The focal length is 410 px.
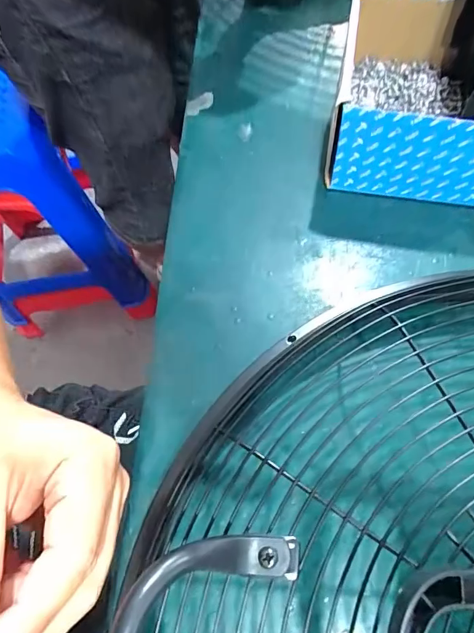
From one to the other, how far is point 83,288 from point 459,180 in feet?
2.947

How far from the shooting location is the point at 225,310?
30.1cm

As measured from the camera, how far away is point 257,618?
21.4 cm

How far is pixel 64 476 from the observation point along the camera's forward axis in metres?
0.169

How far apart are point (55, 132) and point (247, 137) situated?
371mm

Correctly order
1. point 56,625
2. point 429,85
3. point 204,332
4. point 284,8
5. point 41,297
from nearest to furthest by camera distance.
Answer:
point 56,625
point 204,332
point 429,85
point 284,8
point 41,297

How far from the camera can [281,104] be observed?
0.379 m

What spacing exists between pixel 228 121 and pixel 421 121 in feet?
0.541

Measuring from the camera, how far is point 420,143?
277mm

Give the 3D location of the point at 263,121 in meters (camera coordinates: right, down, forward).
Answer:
(0.025, -0.160, 0.374)

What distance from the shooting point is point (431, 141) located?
0.895ft

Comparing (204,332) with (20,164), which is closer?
(204,332)

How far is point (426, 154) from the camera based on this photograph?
282mm

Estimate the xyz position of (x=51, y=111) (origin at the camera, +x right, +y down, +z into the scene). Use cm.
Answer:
(-22.5, -24.5, 57.5)

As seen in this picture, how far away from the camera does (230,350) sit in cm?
28.7

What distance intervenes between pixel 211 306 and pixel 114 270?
30.35 inches

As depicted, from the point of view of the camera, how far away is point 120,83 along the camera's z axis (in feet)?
1.745

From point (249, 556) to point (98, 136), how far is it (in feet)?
1.829

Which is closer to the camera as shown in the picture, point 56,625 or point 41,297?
point 56,625

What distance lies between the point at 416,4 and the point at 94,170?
1.589ft

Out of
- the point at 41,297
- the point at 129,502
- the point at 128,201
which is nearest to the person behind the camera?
the point at 129,502

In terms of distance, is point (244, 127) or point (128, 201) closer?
point (244, 127)

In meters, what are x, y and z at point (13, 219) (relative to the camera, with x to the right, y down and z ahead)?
(-0.619, -0.256, 1.272)
